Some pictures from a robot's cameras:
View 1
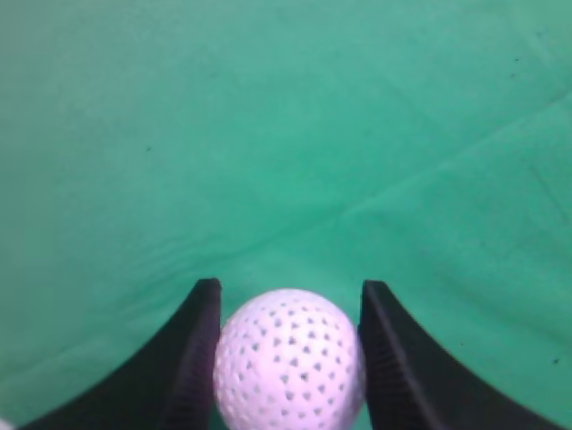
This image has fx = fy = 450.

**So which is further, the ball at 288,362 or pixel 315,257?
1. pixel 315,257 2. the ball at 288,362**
1

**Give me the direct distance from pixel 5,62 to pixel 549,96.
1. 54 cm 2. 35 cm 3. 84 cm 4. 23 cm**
4

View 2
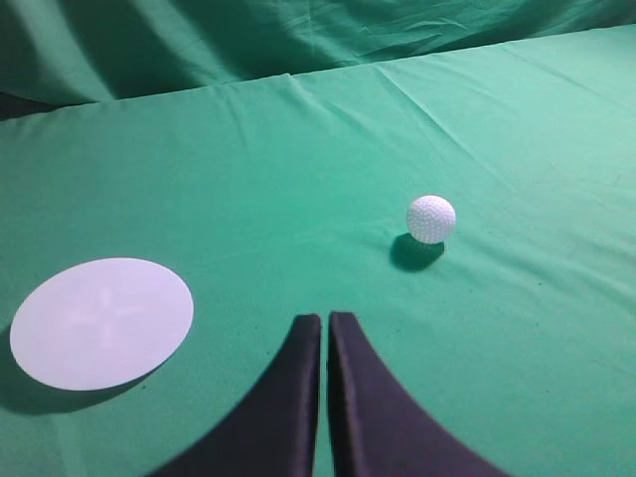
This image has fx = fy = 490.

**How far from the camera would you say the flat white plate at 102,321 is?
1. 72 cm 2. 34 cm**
2

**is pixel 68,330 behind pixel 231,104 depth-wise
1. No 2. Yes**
1

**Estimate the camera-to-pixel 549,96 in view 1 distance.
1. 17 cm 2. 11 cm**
1

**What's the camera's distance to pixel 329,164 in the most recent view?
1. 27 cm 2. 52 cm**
2

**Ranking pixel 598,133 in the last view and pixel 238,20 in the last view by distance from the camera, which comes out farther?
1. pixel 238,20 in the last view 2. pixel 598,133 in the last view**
1

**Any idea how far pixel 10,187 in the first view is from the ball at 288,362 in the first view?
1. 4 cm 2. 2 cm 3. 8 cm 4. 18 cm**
4

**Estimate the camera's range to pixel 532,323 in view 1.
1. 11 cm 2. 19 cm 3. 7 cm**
2

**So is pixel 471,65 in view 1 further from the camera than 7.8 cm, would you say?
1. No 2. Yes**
2

